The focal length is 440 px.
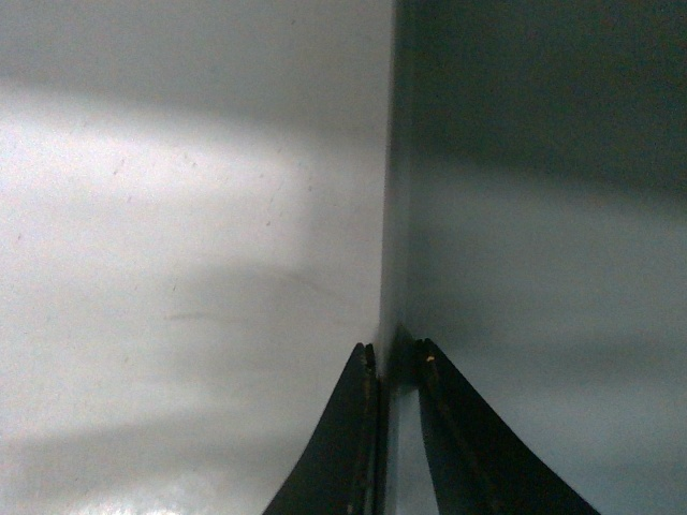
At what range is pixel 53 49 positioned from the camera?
3.82 inches

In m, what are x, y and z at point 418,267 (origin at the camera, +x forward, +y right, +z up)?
(0.104, 0.015, 0.000)

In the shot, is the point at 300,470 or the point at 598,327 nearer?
the point at 300,470

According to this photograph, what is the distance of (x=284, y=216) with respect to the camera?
102mm

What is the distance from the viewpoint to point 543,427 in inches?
4.15

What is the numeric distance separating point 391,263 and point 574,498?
5.9 centimetres

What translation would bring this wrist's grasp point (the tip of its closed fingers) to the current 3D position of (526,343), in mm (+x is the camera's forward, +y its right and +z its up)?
(7, 34, 4)

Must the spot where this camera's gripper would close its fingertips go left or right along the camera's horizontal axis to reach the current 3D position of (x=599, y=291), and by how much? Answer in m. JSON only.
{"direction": "right", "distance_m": 0.054}

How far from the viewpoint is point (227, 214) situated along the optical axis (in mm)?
101

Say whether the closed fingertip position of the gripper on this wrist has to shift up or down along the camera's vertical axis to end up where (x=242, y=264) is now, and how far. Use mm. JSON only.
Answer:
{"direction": "up", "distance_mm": 23}

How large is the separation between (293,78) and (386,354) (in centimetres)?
6.9

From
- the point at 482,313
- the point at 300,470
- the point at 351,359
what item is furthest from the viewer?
the point at 482,313

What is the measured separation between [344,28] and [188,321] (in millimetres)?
79

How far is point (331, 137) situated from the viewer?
0.105 metres

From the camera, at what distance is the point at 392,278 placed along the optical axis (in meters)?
0.104

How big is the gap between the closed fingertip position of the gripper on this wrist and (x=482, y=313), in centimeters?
2.6

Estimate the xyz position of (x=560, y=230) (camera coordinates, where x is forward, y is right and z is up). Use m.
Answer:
(0.112, 0.053, 0.010)

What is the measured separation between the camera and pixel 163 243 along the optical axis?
0.321 feet

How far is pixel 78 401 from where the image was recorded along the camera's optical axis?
91mm

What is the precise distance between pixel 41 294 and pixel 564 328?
121 mm

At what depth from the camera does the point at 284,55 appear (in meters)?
0.105

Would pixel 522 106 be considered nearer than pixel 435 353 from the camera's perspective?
No

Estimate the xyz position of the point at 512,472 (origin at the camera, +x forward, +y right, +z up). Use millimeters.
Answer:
(63, 23, -30)

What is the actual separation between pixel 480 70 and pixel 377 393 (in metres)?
0.084

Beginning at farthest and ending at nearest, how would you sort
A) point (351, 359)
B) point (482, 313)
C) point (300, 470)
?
point (482, 313) → point (351, 359) → point (300, 470)

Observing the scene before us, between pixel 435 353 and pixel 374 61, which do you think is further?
pixel 374 61

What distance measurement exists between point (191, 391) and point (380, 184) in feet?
0.209
